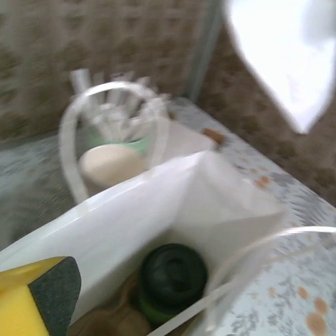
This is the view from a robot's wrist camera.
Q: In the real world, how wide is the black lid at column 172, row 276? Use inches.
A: roughly 3.2 inches
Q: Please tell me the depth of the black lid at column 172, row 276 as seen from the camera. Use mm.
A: roughly 332 millimeters
